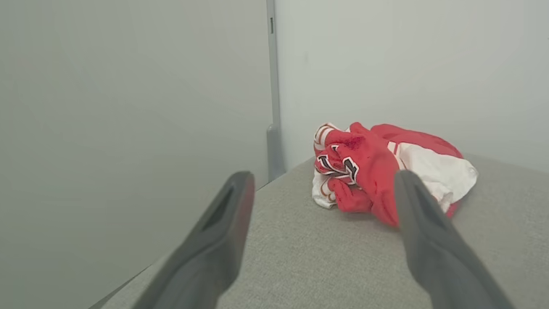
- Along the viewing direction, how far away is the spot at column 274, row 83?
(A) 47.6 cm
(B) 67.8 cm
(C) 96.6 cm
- (C)
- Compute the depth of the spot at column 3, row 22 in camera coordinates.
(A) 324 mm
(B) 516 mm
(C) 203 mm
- (B)
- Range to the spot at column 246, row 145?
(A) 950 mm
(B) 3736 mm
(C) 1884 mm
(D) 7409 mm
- (A)
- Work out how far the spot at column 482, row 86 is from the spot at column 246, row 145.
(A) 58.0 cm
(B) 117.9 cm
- (A)
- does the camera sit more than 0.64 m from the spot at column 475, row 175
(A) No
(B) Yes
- (A)
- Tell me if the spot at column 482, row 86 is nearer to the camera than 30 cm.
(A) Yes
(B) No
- (B)
